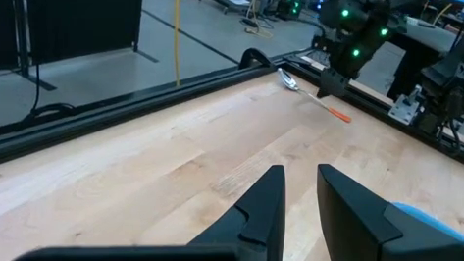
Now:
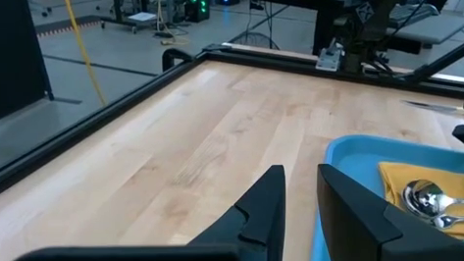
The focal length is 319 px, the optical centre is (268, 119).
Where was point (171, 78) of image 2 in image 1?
[245, 78]
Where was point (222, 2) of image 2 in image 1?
[314, 8]
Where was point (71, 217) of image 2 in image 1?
[116, 187]
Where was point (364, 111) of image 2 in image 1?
[424, 179]
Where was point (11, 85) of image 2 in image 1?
[108, 28]
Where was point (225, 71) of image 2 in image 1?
[297, 86]
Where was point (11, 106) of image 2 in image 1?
[102, 46]
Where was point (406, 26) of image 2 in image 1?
out of view
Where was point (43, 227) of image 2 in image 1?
[91, 188]
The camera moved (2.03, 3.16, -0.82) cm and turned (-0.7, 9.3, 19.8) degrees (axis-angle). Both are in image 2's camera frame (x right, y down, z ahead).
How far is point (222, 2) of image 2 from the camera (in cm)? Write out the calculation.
Same point in image 1: (314, 8)
Lens distortion: small
Corrected for the turn = (314, 8) rotated by (0.7, -9.3, -19.8) degrees = (222, 4)
Shift in y = 4 - 2 = 2 px, too small to triangulate
Depth by eye ≈ 590.4 cm
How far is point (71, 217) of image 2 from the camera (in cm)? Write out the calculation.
Same point in image 1: (116, 187)
Lens distortion: small
Corrected for the turn = (116, 187) rotated by (0.7, -9.3, -19.8) degrees = (84, 250)
Shift in y = 250 - 217 = 33 px
Pixels from centre = 250 - 119 = 131 px
Depth = (focal length × move down - pixels from centre × move ahead) / shift = (319 × 3.16 - 131 × (-0.82)) / 33 = (1008.04 - (-107.42)) / 33 = 1115.46 / 33 = 33.8 cm
